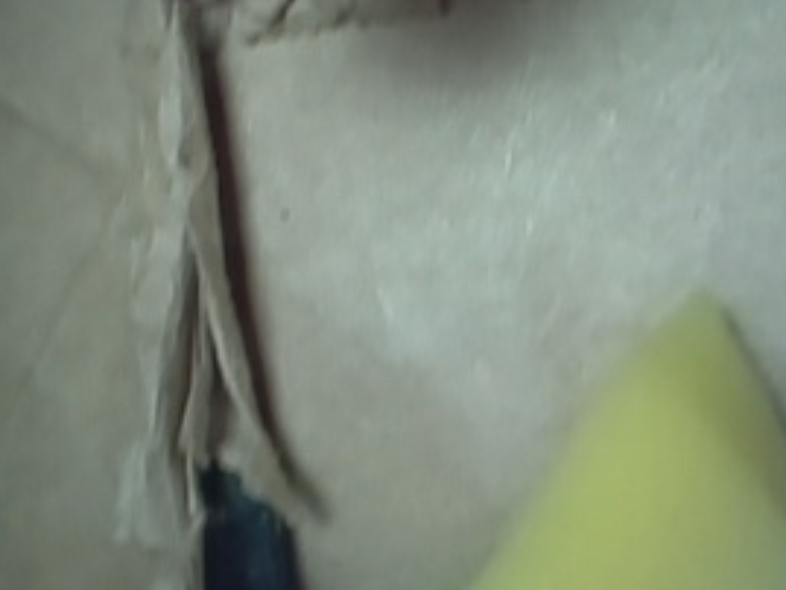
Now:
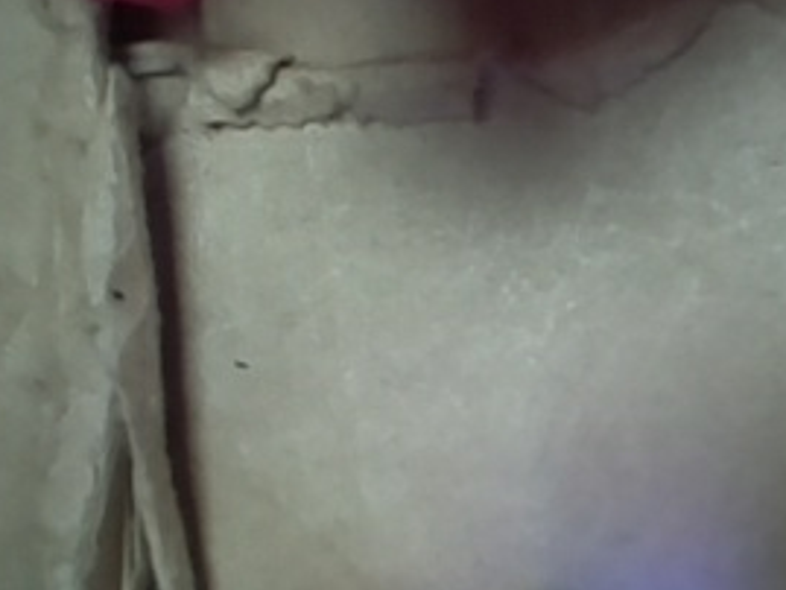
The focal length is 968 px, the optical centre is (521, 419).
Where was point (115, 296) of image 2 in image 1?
[183, 161]
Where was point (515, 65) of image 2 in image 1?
out of view
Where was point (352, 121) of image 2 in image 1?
[353, 24]
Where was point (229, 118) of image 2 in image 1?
[263, 30]
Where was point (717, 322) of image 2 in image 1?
[630, 146]
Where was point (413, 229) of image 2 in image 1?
[403, 99]
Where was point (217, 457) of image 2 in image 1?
[272, 284]
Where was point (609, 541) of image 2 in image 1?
[562, 318]
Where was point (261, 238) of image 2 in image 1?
[292, 118]
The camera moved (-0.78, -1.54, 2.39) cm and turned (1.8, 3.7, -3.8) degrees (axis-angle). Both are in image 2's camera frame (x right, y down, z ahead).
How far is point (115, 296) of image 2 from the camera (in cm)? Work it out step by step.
Same point in image 1: (183, 161)
Lens distortion: small
With the camera's turn undone = (183, 161) rotated by (-1.8, -3.7, 3.8) degrees = (132, 163)
Disparity in y = 163 - 296 = -133 px
Pixels from centre = 163 - 419 = -256 px
Depth = (focal length * move down - pixels from centre * move ahead) / disparity = (968 * (-1.54) - (-256) * 2.39) / (-133) = (-1490.72 - (-611.84)) / (-133) = -878.88 / (-133) = 6.6 cm
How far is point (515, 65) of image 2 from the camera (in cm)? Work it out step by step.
Same point in image 1: out of view, so can't triangulate
Depth ~ 6.9 cm
